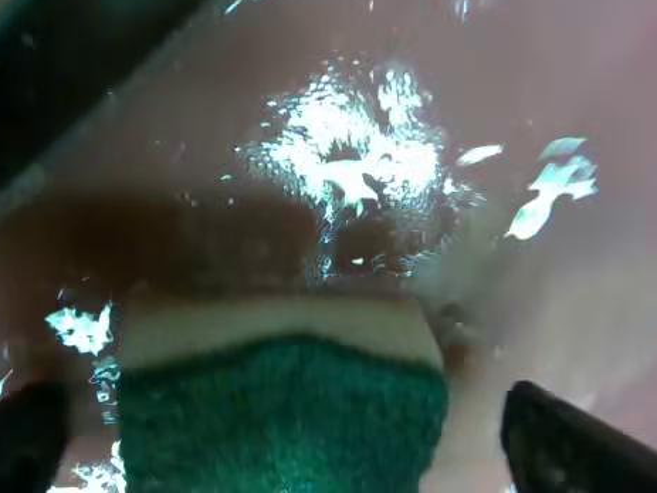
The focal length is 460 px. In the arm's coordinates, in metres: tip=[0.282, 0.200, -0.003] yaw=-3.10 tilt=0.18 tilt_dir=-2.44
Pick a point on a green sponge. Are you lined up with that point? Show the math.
Green sponge: at (287, 414)
Where the gripper would land: (279, 401)
Offset right in the image ≈ -0.001 m
Offset up in the image ≈ 0.012 m (measured in the arm's xy plane; from this camera angle, the point appears below the landing spot)
Image right, in the arm's axes = (cos(yaw), sin(yaw)) = (cos(-3.10), sin(-3.10)) = (-0.999, -0.042)
Image up, in the arm's axes = (-sin(yaw), cos(yaw)) = (0.042, -0.999)
Move = offset right × image right + offset up × image up = -0.001 × (-0.999, -0.042) + 0.012 × (0.042, -0.999) = (0.002, -0.012) m
Target = tip + move = (0.282, 0.200) + (0.002, -0.012) = (0.284, 0.188) m
Distance to move = √(0.002² + (-0.012)²) = 0.012 m
Lined up (within 0.02 m)? 0.012 < 0.02, so yes
